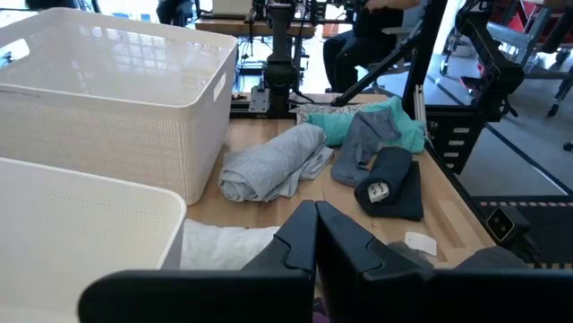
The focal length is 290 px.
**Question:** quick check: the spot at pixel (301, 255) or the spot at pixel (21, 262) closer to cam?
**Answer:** the spot at pixel (301, 255)

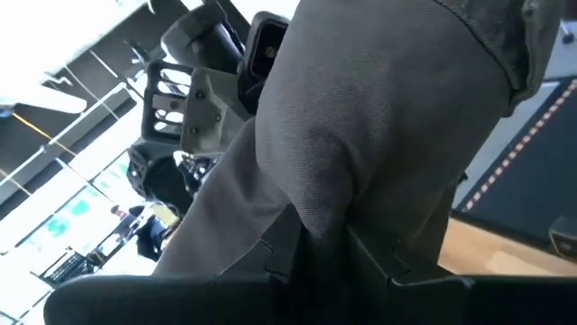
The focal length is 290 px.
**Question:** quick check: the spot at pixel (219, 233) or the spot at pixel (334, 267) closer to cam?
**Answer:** the spot at pixel (334, 267)

